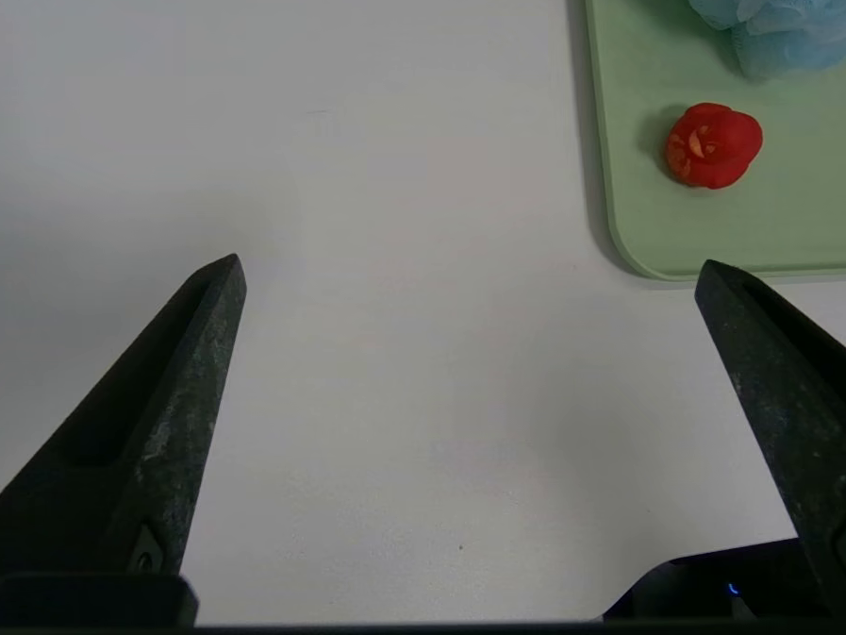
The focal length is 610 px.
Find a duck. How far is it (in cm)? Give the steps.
Location: (712, 144)
Edge pixels: (672, 127), (749, 165)
Size in the image = sqrt((749 - 672)**2 + (165 - 127)**2) = 86 px
Physical size ~ 4.5 cm
Distance from the camera = focal length * physical size / size in the image = 610 * 4.5 / 86 = 31.9 cm
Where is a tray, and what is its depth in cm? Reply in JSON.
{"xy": [635, 220], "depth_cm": 32.6}
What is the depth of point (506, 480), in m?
0.296
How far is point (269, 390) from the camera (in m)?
0.278
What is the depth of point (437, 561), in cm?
28.5
